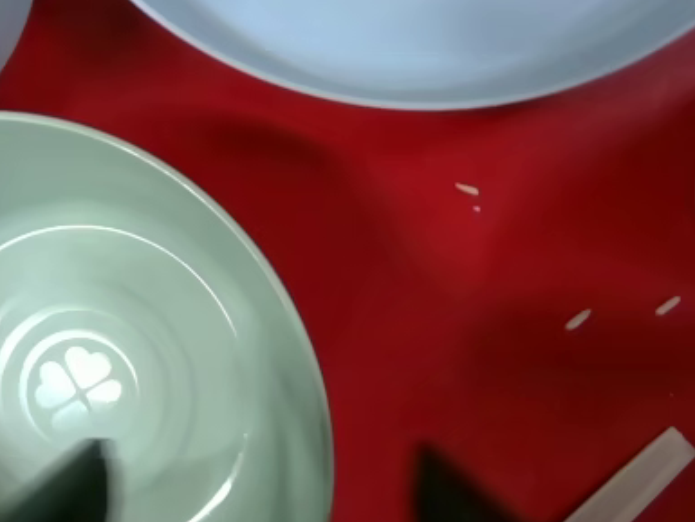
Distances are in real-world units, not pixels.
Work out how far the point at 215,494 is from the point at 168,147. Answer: 8.8 centimetres.
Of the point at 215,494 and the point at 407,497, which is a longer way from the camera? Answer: The point at 215,494.
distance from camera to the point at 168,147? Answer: 14.4 centimetres.
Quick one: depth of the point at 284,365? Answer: 13.0 centimetres.
